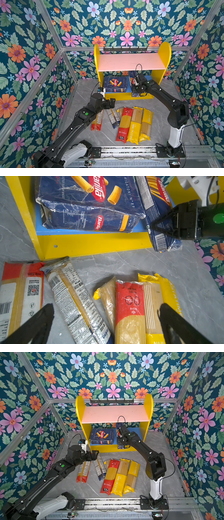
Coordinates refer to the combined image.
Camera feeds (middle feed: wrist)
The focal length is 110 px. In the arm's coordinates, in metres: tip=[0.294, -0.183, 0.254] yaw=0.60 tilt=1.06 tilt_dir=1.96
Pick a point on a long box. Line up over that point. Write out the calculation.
Long box: at (152, 193)
Spot straight below the gripper: (75, 316)
Offset right in the picture ≈ 0.126 m
Offset up in the picture ≈ 0.243 m
Picture right, in the arm's axes = (cos(yaw), sin(yaw)) = (cos(0.60), sin(0.60)) = (0.825, 0.565)
Picture up, in the arm's axes = (-sin(yaw), cos(yaw)) = (-0.565, 0.825)
Move = offset right × picture right + offset up × picture up = 0.126 × (0.825, 0.565) + 0.243 × (-0.565, 0.825) = (-0.033, 0.272) m
Target = tip + move = (0.294, -0.183) + (-0.033, 0.272) = (0.261, 0.089) m
Distance to move = √((-0.033)² + 0.272²) = 0.274 m
Lined up before moving (within 0.02 m)? 0.274 ≥ 0.02, so no
